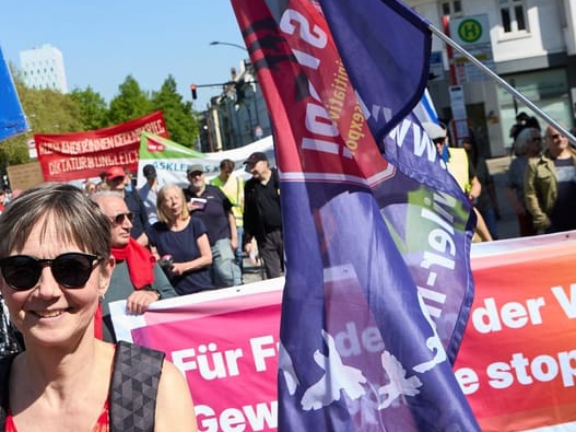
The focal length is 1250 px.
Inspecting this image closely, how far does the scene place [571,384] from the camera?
618cm

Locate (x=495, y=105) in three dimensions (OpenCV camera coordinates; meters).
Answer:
(9.11, -4.84, 55.82)

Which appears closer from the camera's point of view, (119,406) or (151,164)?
(119,406)

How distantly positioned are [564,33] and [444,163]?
52.5 meters

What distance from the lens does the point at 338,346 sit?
15.5 ft

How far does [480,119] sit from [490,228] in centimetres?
4108

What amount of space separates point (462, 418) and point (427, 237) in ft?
2.40

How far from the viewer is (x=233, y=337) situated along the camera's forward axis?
20.1 feet

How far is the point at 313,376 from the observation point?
477cm

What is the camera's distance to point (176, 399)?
2.32 meters

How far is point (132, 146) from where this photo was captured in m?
27.7

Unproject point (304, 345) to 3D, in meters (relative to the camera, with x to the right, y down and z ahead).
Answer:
(0.06, 0.49, 4.68)

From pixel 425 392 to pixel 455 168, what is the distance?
5.57 m

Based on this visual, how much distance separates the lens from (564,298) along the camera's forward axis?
625 centimetres

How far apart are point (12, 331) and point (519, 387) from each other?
4.03 meters

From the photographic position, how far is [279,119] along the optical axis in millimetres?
4480

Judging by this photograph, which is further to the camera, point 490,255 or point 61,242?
point 490,255

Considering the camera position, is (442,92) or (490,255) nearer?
(490,255)

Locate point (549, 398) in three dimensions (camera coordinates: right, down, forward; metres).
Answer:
(1.27, 0.90, 6.17)

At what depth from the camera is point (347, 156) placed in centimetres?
453

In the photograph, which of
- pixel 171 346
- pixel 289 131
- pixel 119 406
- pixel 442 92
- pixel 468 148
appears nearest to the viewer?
pixel 119 406

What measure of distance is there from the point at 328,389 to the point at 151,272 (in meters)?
3.99

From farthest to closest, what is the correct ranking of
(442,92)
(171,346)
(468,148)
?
(442,92), (468,148), (171,346)
